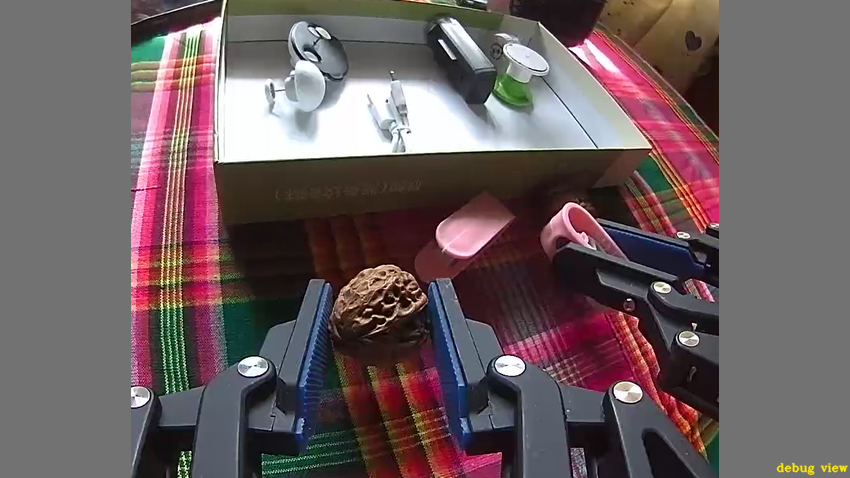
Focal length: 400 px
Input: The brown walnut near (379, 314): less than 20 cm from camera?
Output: yes
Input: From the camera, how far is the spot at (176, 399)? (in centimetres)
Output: ~6.9 cm
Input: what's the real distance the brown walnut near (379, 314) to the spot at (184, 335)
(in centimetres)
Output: ~7.2 cm
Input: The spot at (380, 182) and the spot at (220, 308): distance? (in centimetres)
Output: ~7.7 cm
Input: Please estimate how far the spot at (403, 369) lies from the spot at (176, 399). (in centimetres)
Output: ~8.3 cm
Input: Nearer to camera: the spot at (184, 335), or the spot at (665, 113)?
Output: the spot at (184, 335)
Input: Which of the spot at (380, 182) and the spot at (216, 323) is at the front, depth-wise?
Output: the spot at (216, 323)
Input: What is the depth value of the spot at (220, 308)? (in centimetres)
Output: ~12.7 cm
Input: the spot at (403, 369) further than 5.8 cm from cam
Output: yes
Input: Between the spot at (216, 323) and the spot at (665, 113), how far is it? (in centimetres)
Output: ~43.6 cm
